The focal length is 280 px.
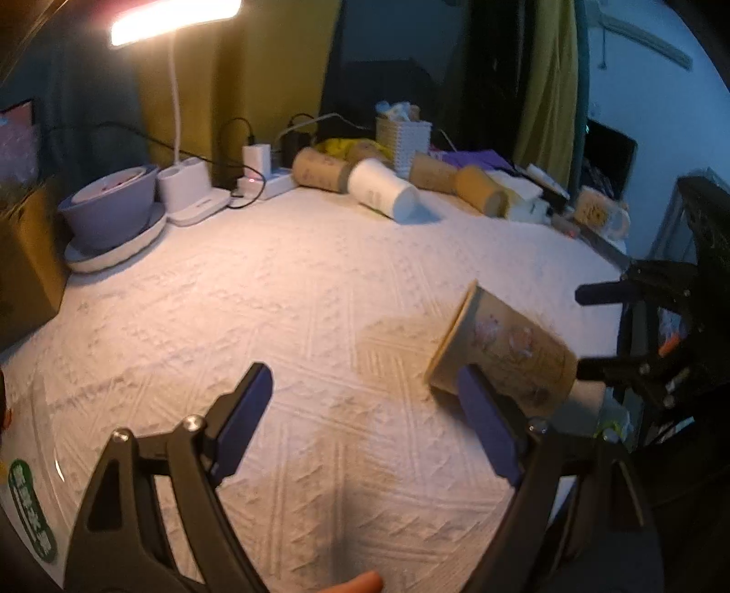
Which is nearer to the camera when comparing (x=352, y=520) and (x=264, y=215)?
(x=352, y=520)

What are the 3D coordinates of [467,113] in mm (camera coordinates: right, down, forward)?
(458, -798, 973)

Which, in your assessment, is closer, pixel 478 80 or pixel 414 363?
pixel 414 363

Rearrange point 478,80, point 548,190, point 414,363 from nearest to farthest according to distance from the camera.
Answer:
point 414,363 → point 548,190 → point 478,80

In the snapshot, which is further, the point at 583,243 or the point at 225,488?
the point at 583,243

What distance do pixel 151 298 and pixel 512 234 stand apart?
46.8 centimetres

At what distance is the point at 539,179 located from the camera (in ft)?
1.653

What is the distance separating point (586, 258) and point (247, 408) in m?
0.498

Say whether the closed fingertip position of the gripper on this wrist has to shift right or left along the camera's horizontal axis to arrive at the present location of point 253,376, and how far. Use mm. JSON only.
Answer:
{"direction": "left", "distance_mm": 42}

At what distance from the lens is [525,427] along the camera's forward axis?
0.230 ft

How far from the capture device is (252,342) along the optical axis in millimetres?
192

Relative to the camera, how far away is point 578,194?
89.6cm

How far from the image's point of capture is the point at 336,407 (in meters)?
0.161

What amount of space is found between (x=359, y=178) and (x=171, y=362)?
31.6cm

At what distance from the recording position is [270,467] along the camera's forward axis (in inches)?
4.90

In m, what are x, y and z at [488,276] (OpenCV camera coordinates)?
(0.138, -0.022, 0.285)

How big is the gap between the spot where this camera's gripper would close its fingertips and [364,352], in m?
0.066

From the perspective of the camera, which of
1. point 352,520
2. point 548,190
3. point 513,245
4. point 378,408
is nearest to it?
point 352,520

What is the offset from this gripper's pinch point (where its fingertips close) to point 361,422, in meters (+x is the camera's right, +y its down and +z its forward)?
(-0.001, 0.040, 0.023)

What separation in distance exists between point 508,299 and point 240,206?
0.375m

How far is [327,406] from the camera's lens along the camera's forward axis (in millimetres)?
160

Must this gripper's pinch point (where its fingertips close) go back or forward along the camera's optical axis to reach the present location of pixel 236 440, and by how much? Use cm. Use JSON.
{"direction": "back", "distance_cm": 5.5}

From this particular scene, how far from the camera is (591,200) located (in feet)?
1.326

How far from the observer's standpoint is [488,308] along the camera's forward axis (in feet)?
0.449

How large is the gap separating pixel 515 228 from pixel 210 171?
50.3 centimetres

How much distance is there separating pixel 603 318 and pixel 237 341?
39.1 cm

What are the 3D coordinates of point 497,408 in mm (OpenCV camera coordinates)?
(45, 38, 81)
